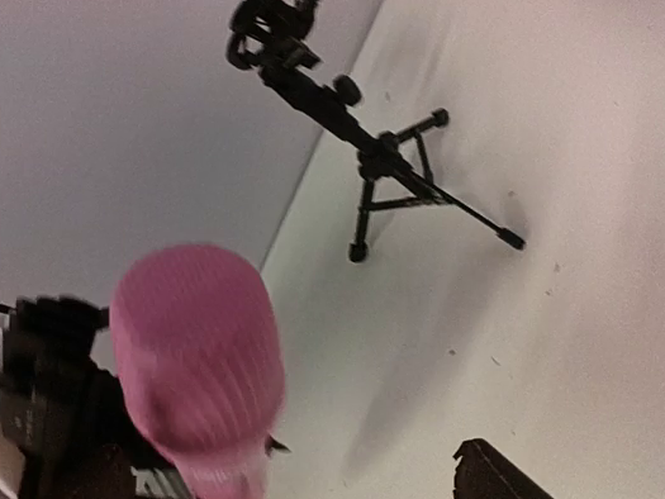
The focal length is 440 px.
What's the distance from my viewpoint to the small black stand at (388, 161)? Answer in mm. 325 mm.
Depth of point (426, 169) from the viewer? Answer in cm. 38.0 cm.
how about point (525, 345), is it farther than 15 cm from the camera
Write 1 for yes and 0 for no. 1
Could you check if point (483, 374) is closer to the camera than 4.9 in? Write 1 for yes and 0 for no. 0
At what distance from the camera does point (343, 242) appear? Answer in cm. 44.9 cm.
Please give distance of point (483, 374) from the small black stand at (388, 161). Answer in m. 0.173 m.
